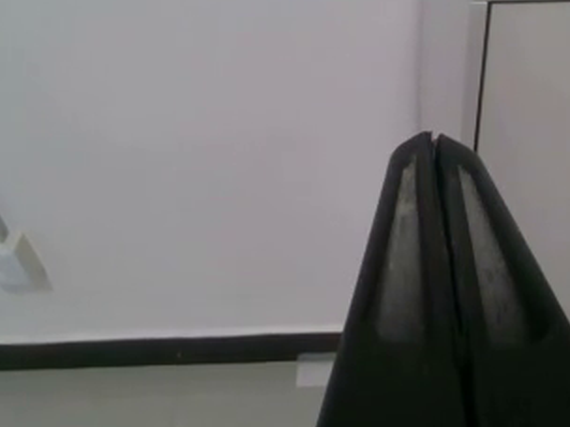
**how far away is the surface at (280, 208) from the camera in this shot
I need it in centimetres.**
approximately 70.1 cm

**Next: the surface at (102, 422) or the surface at (139, 148), which is closer to the camera?**
the surface at (139, 148)

**For this image, determine the depth of the surface at (250, 32). I need it in centimetres.**
approximately 56.1 cm

**Can you see whether the surface at (520, 12) or the surface at (177, 411) is farther from the camera?**
the surface at (177, 411)

**How much distance separates the camera from the surface at (265, 201) (centimetres)?**
approximately 69.4 cm

